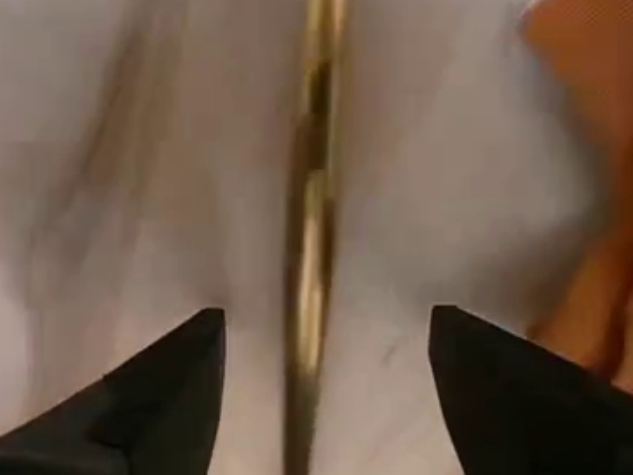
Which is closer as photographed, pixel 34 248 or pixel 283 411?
pixel 34 248

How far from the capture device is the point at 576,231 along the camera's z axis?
0.10 meters

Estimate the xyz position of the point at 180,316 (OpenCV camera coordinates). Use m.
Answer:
(-0.026, 0.015, 0.106)

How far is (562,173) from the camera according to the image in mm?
97

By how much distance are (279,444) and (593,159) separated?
0.285 feet

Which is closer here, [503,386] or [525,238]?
[503,386]

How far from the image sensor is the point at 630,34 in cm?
7.8

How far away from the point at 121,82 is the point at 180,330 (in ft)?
0.13

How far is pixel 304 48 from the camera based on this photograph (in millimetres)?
82

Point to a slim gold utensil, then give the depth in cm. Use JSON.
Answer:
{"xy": [313, 250], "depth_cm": 10.0}

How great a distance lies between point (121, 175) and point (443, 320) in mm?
61

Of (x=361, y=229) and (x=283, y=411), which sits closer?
(x=361, y=229)

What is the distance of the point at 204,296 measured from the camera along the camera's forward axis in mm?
104

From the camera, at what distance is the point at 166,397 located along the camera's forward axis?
6.8 cm

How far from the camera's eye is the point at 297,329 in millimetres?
110

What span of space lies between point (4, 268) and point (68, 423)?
0.05 m

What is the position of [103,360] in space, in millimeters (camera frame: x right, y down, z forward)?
(-43, 25, 110)

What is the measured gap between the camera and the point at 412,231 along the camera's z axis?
10.1cm
